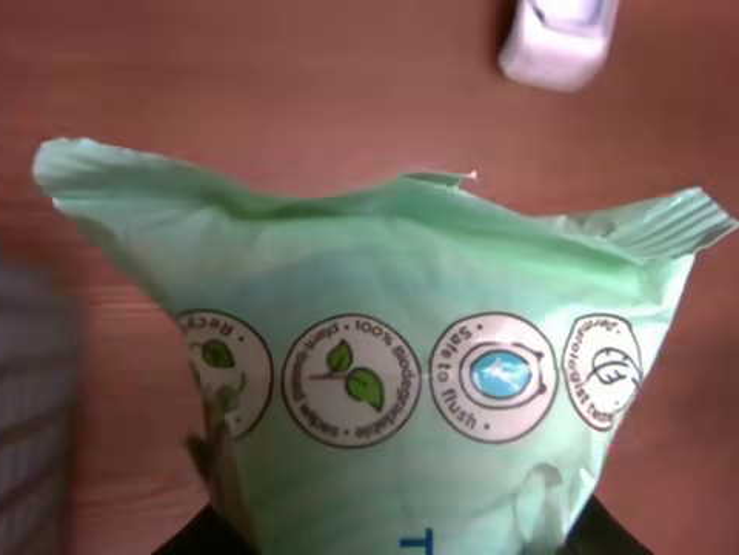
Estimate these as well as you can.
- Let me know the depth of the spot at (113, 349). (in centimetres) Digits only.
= 44.0
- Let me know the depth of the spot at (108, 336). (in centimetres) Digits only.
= 44.1
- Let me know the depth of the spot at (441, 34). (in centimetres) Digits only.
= 52.0
